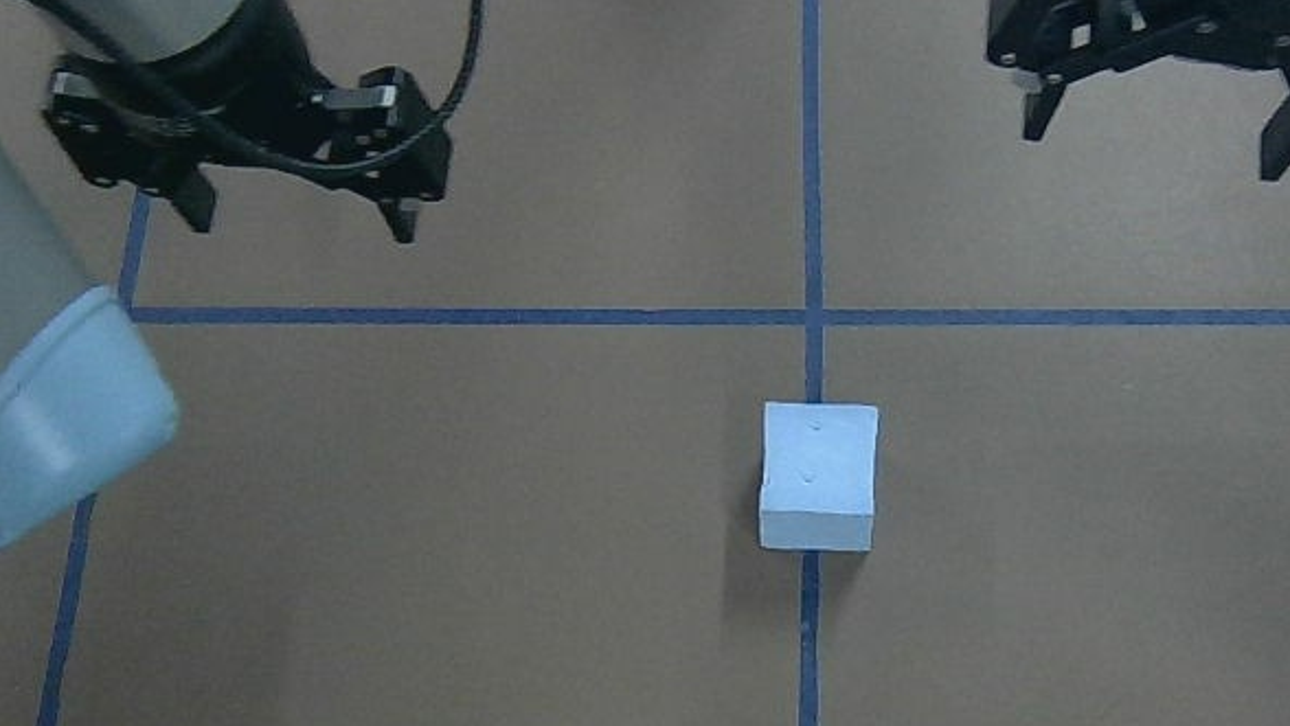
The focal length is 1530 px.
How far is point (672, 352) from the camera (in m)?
0.89
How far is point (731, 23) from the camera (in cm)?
97.2
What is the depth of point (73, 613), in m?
0.83
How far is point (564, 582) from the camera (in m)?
0.84
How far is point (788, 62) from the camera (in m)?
0.97
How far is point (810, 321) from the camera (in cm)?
90.0
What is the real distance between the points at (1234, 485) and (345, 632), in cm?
49.5
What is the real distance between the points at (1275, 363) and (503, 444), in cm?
44.7
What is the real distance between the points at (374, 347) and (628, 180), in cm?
18.0
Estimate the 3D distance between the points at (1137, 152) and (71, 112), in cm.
59.3
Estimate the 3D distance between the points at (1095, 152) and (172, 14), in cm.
57.9
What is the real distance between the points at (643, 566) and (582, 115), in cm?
29.7
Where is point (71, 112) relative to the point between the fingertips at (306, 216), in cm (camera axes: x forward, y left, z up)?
-9.6, 5.7, 2.2
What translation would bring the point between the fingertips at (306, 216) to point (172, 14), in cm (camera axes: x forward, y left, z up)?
-19.0, -2.3, 3.0
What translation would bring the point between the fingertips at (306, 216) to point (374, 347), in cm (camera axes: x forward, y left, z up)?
20.1, 3.1, -3.9
